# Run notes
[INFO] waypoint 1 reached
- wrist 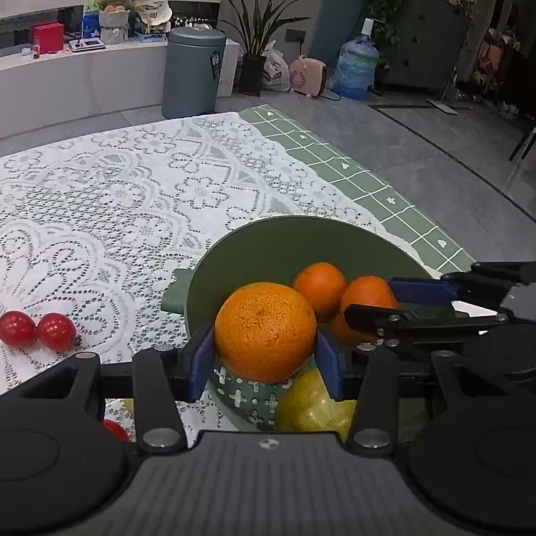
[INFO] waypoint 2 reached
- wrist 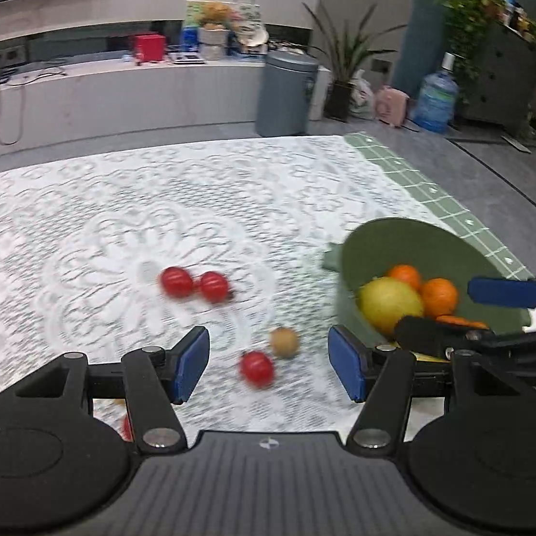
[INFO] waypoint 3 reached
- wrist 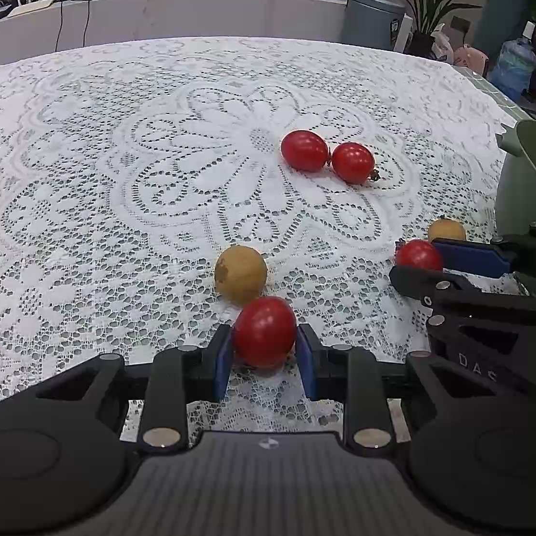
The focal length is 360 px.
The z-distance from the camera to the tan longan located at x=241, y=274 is 17.2cm.
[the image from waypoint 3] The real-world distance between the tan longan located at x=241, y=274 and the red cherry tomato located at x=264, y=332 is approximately 4.0cm.
